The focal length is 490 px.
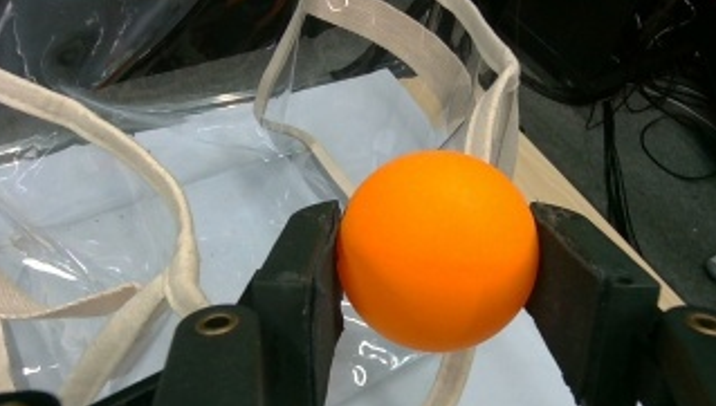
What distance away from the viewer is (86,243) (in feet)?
1.130

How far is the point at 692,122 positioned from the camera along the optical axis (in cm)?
151.4

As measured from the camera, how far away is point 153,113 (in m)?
0.353

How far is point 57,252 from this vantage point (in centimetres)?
33.7

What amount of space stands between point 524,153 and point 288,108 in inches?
9.17

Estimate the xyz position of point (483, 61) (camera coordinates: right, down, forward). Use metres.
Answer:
(0.053, -0.060, 0.204)

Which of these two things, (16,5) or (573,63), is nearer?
(16,5)

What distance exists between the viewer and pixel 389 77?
19.38 inches

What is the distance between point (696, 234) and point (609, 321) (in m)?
1.458

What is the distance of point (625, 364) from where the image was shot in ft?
0.225

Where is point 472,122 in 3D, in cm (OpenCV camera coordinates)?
(4.1, -2.9, 17.2)

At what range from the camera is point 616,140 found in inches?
56.24

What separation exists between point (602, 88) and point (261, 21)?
4.694 ft

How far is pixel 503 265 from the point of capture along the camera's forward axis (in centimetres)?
8.1

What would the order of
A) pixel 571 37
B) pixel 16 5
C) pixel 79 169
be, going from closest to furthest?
1. pixel 16 5
2. pixel 79 169
3. pixel 571 37

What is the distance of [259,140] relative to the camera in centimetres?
40.8

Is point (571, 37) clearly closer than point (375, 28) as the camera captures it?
No

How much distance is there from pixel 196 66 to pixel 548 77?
57.32 inches

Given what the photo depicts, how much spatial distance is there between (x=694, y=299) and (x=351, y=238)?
132.9 centimetres

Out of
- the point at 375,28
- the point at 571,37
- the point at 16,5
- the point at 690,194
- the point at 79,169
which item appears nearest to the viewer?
the point at 16,5

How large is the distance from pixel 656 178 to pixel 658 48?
0.511m

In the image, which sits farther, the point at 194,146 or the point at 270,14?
the point at 194,146

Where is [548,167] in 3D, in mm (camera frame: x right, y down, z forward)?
(189, -36, 470)
